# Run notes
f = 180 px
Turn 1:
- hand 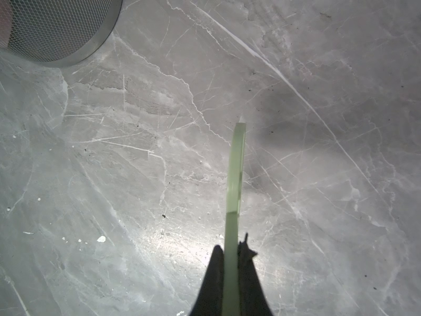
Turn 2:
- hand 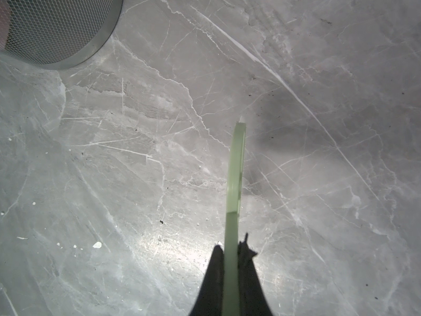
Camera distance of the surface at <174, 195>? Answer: Roughly 249 millimetres.
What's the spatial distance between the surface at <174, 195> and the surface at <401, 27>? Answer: Roughly 353 millimetres.
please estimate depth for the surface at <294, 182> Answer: Roughly 217 millimetres.
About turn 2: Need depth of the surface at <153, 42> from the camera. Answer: Roughly 262 millimetres.
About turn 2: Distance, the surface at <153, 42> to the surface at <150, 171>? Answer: Roughly 176 millimetres.
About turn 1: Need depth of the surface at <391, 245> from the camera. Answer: Roughly 195 millimetres.
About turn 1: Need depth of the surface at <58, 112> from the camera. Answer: Roughly 296 millimetres.
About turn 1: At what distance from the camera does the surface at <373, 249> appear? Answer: Roughly 200 millimetres.
